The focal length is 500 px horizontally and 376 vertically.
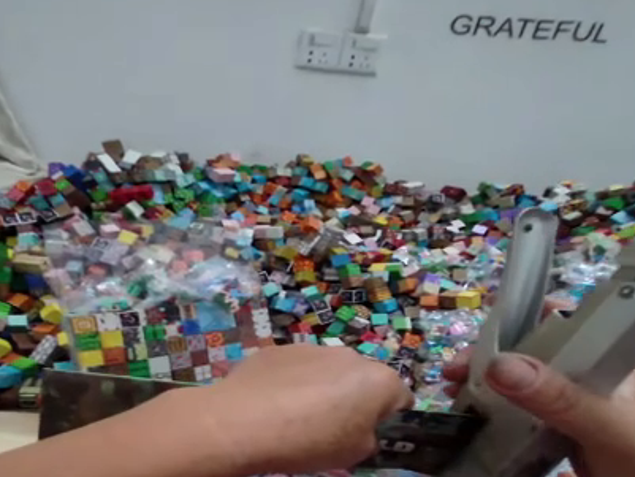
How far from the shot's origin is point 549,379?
0.181 meters

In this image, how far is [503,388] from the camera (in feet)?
0.586

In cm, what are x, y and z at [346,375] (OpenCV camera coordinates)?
(1.2, 7.3, 19.7)

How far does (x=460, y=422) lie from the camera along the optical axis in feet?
0.786

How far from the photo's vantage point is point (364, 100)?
1.281m

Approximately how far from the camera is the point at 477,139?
4.404 feet

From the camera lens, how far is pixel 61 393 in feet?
0.707

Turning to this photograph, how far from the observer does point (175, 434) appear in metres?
0.141

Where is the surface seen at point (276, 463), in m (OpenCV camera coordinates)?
(-0.013, 0.101, 0.155)

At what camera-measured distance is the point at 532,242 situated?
0.821ft

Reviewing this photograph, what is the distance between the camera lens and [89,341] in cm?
41.7

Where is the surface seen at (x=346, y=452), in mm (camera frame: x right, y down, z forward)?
(12, 108, 177)
